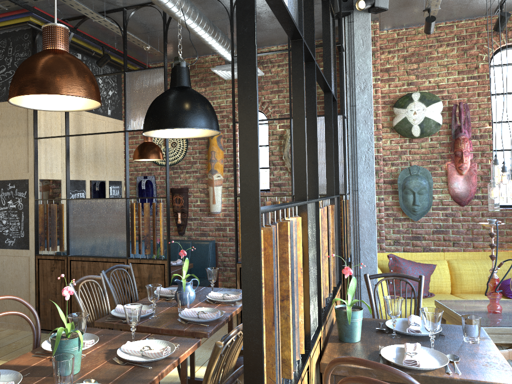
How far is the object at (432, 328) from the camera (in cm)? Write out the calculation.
Edges: (436, 308), (431, 348)
Physical size ≈ 18.2 cm
Size in the image = √((436 − 431)² + (348 − 308)²) = 40 px
Focal length ≈ 440 px
Depth = focal length × physical size ÷ size in the image = 440 × 18.2 ÷ 40 = 200.2 cm
